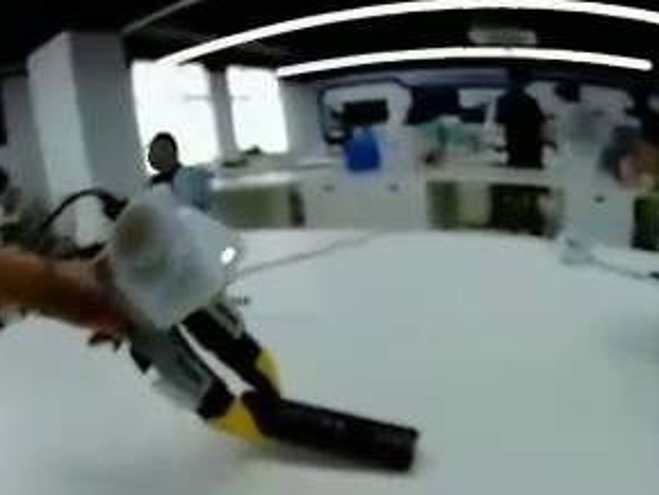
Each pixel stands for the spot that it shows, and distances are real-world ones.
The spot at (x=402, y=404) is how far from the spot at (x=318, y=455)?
100 millimetres
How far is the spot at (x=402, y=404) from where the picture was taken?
413 millimetres
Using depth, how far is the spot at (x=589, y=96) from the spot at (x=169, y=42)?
3823 millimetres
